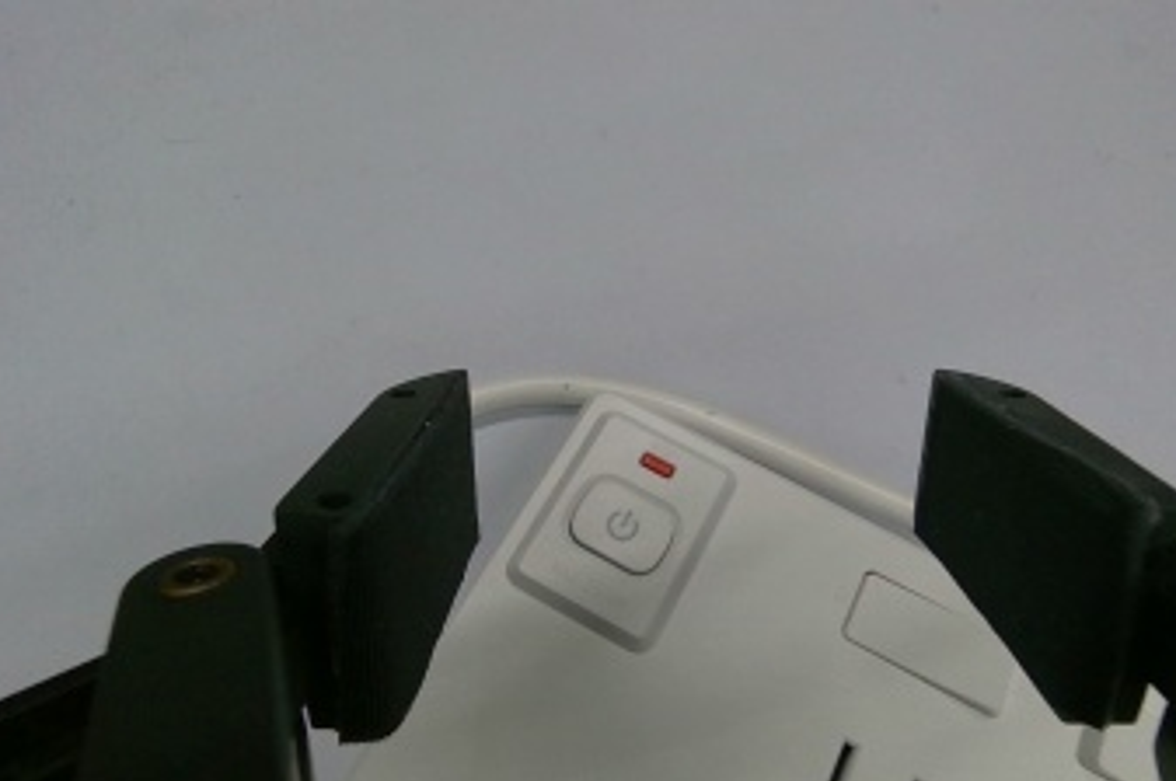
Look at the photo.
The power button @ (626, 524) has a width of 0.7 inches.
